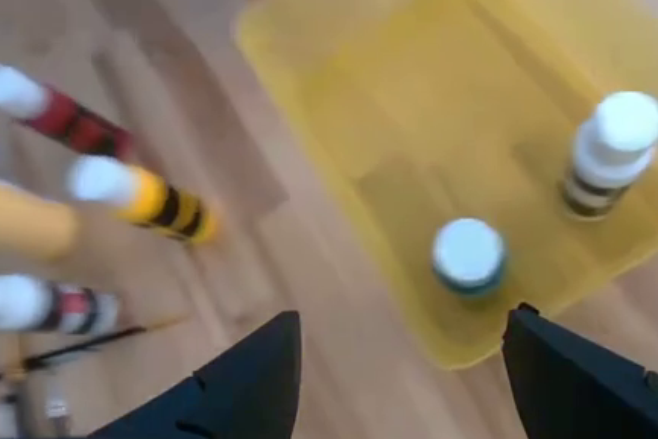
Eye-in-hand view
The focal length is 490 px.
Which side of the white cap at (8, 90) is the midpoint between the white bottle at (619, 137) and the white cap at (8, 90), right or left?
right

If the white bottle at (619, 137) tows the white cap at (8, 90) behind it, which way is the pair heading in the image, right or left?
right

